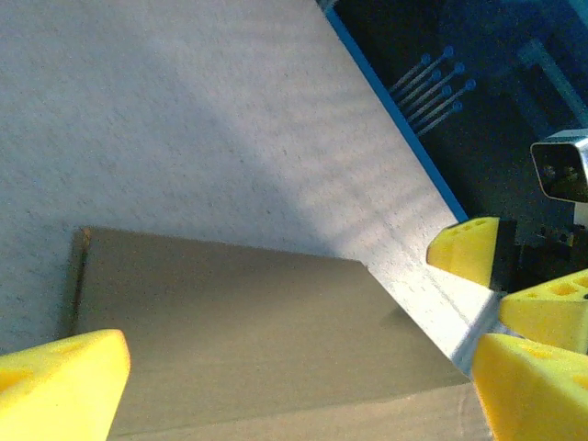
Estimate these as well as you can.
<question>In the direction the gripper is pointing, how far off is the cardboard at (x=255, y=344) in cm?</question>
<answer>8.9</answer>
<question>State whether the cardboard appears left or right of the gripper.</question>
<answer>left</answer>
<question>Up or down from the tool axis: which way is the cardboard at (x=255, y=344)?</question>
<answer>down</answer>
